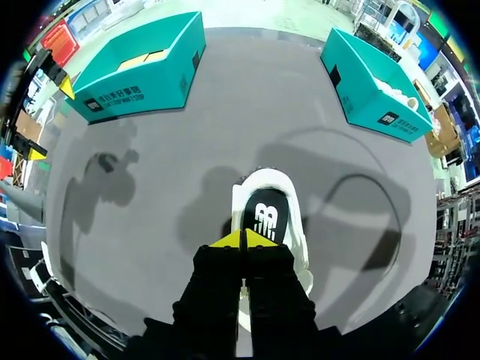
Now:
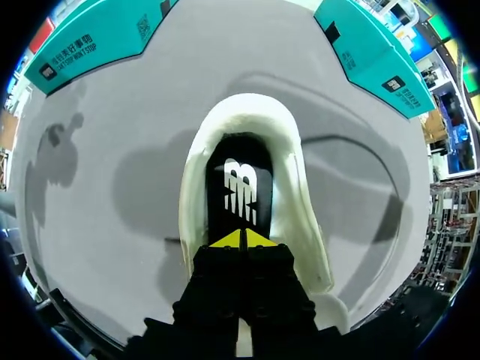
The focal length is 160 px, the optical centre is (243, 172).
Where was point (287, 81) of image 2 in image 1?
[296, 133]
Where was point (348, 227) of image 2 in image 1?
[342, 243]
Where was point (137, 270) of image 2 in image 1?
[181, 269]
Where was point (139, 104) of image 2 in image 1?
[188, 151]
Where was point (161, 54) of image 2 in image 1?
[200, 109]
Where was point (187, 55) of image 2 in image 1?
[221, 112]
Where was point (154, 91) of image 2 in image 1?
[198, 142]
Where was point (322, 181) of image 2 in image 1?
[319, 208]
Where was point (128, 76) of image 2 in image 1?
[175, 125]
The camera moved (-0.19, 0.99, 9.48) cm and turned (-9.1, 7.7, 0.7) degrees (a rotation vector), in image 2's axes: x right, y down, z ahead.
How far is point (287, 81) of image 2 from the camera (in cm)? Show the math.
Match in image 1: (296, 133)
Lens distortion: too large to triangulate
Depth by eye ≈ 20.8 cm
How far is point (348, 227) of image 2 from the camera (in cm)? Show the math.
Match in image 1: (342, 243)
Lens distortion: too large to triangulate
Depth by eye ≈ 20.1 cm
